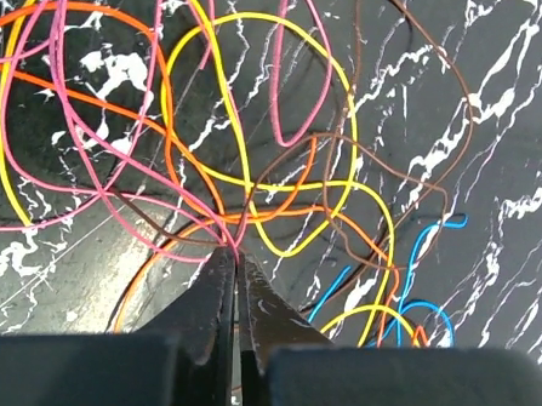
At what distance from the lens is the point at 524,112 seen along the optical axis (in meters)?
0.338

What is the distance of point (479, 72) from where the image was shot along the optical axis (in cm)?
29.7

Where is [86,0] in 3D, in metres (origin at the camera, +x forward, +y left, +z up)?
(0.162, 0.065, 0.071)

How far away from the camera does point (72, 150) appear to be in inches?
6.85

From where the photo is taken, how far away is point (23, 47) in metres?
0.155

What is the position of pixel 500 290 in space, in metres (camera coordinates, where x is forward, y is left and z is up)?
(0.394, -0.187, -0.071)

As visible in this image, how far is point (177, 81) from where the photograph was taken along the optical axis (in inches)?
7.46

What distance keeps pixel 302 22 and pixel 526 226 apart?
27.5cm

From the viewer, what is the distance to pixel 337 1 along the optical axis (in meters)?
0.222

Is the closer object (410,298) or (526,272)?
(410,298)

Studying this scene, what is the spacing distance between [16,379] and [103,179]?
0.162m

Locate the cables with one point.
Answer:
(221, 138)

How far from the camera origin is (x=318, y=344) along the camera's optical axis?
0.081m

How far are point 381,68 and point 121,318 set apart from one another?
17.8cm

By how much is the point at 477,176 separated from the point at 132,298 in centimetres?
24.2

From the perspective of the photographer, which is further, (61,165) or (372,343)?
(372,343)

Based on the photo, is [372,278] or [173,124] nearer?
[173,124]

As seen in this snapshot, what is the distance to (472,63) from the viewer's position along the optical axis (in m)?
0.290
